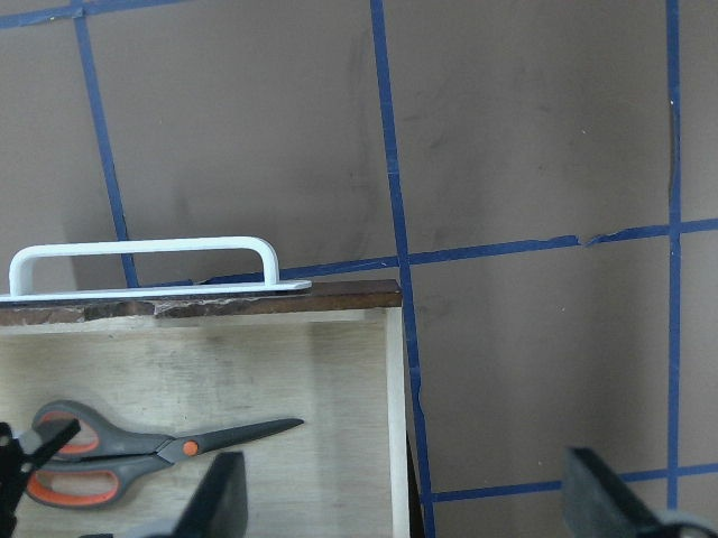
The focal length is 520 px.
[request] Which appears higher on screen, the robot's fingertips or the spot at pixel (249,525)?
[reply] The robot's fingertips are higher in the picture.
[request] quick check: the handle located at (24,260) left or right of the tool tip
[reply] Should be left.
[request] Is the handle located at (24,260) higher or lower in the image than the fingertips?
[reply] The handle located at (24,260) is higher in the image.
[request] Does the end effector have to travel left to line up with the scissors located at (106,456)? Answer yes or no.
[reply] yes
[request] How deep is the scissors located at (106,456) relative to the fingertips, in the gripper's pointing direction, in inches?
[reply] 7.4 in ahead.
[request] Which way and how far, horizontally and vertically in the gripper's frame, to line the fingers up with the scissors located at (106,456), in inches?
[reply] The gripper should go 7.4 in to the left and 3.5 in down.
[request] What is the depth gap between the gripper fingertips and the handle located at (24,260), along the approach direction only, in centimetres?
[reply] 16.6 cm in the pointing direction.
